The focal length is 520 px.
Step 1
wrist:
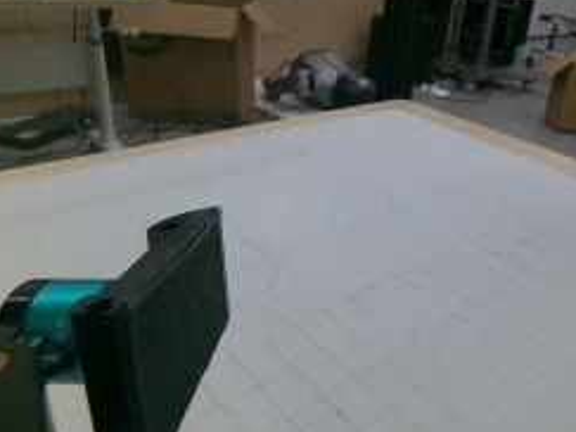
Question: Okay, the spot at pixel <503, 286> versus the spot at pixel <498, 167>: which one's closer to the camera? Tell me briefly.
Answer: The spot at pixel <503, 286> is the nearer one.

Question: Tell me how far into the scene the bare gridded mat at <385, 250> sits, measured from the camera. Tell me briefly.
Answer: Looks like 0.350 m.

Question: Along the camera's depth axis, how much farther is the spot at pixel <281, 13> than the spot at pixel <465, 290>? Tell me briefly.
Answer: The spot at pixel <281, 13> is 2.582 m farther back.

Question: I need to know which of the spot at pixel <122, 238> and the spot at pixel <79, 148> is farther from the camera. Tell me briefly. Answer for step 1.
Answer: The spot at pixel <79, 148> is the farther one.

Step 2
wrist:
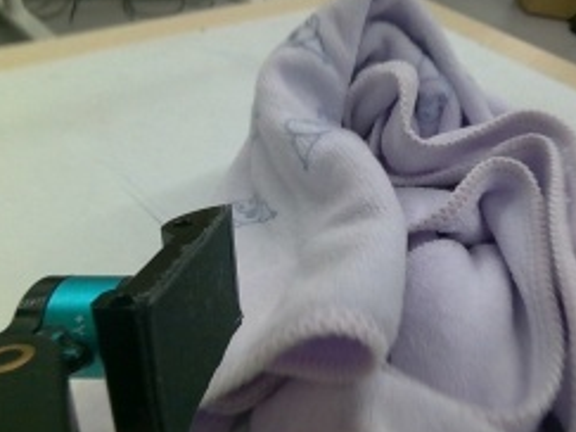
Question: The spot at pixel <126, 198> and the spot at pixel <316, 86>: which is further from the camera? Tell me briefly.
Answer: The spot at pixel <126, 198> is the more distant one.

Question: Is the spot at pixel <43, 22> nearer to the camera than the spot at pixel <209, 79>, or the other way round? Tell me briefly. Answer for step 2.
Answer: That would be the spot at pixel <209, 79>.

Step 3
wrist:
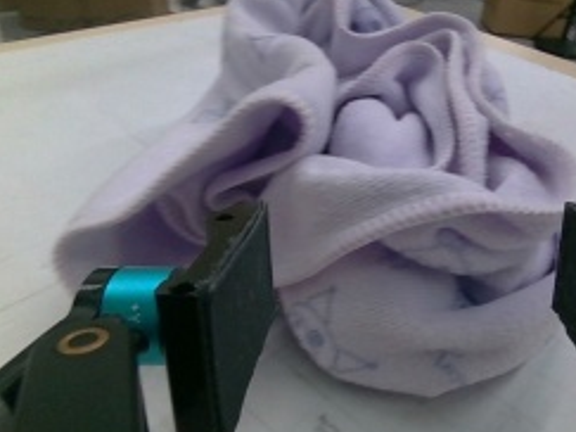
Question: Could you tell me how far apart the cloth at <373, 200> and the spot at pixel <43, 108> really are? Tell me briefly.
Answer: 0.254 m

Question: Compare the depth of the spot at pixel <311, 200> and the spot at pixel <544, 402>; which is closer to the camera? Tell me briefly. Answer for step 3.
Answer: That's the spot at pixel <311, 200>.

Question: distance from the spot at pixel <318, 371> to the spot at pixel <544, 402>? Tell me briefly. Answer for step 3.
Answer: Best guess: 0.077 m.

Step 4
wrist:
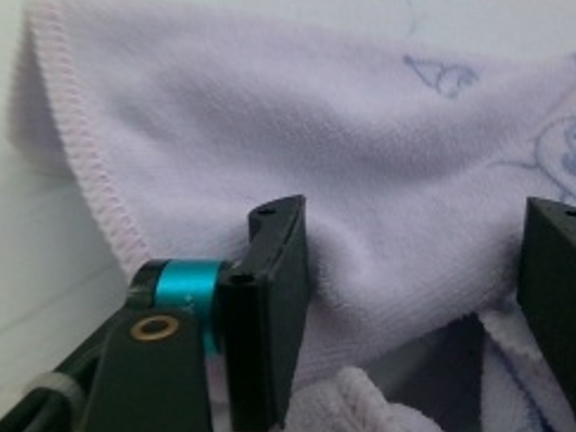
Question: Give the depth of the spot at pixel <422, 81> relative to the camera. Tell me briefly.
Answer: That's 0.123 m.

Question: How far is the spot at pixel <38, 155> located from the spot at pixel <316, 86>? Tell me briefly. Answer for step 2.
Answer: About 0.151 m, straight-line.

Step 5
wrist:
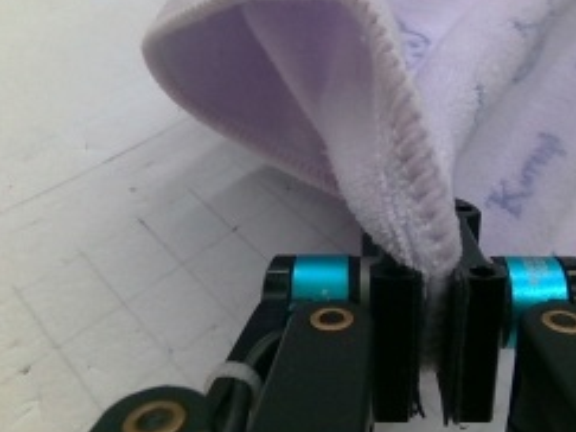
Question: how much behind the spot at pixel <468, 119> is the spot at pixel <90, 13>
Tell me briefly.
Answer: Around 0.150 m, I think.

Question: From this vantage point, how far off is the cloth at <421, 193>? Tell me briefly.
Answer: Approximately 0.086 m.

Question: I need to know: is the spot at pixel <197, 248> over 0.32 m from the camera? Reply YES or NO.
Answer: NO

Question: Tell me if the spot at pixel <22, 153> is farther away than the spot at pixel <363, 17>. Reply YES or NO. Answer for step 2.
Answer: YES

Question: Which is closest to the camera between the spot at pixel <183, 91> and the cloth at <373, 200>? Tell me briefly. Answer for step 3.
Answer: The cloth at <373, 200>, it seems.

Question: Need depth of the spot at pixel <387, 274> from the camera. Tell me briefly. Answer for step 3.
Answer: Roughly 0.149 m from the viewpoint.

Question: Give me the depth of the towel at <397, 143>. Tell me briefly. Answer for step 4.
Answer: 0.113 m, roughly.

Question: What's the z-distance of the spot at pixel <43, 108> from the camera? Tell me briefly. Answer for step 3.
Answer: Maybe 0.315 m.

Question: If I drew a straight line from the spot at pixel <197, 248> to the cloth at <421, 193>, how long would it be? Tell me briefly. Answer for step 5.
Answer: About 0.097 m apart.

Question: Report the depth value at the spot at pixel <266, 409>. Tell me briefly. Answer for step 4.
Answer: The camera is 0.074 m from the spot at pixel <266, 409>.

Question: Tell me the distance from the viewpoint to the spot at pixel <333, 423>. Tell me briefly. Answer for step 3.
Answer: That's 0.157 m.

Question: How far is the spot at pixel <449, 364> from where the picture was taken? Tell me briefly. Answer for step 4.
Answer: Maybe 0.118 m.

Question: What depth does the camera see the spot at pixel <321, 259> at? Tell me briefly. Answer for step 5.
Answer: Looks like 0.088 m.

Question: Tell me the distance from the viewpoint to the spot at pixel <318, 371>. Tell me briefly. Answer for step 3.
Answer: Approximately 0.173 m.

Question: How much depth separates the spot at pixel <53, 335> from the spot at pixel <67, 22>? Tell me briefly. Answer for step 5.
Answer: The spot at pixel <67, 22> is farther by 0.110 m.

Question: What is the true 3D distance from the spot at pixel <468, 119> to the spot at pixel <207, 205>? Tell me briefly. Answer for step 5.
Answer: Around 0.096 m.

